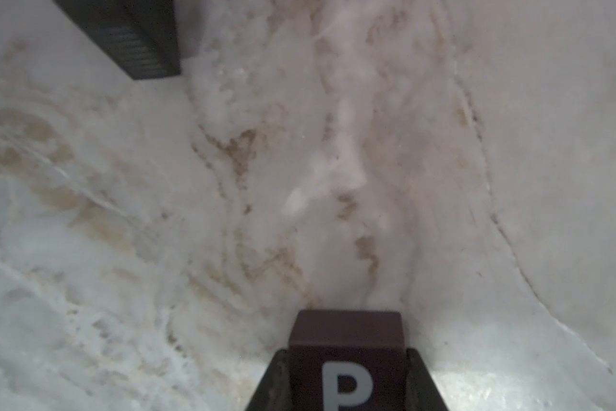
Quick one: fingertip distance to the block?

About 0.017 meters.

